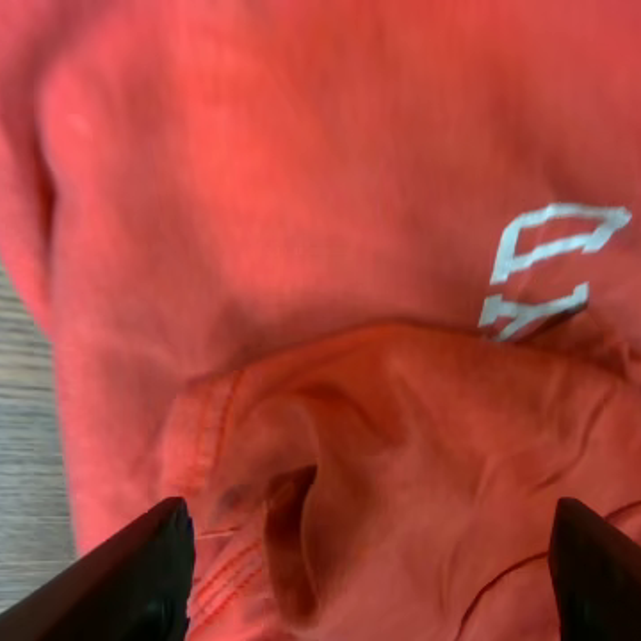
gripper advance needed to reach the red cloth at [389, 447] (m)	0.06
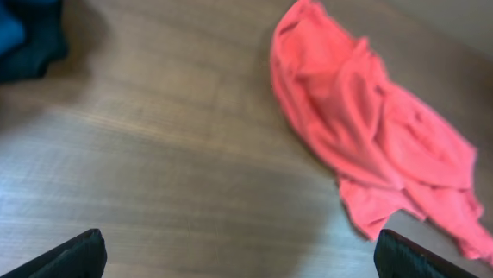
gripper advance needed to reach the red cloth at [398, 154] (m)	0.28
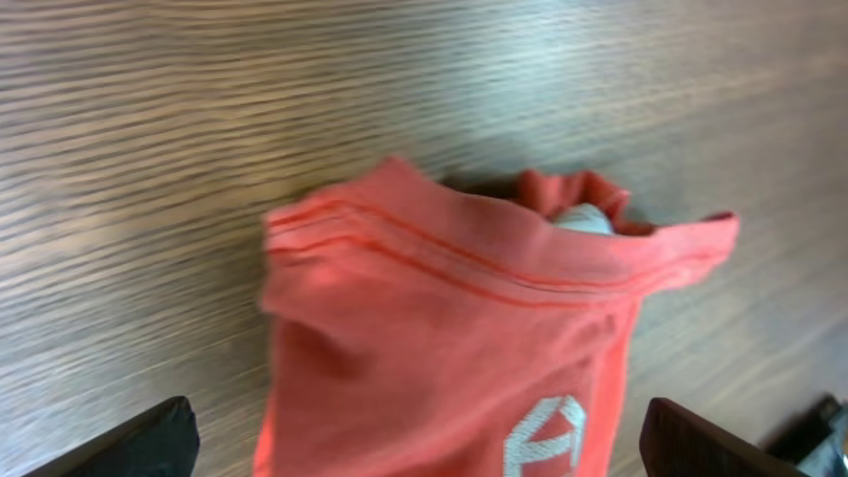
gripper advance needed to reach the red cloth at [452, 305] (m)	0.05
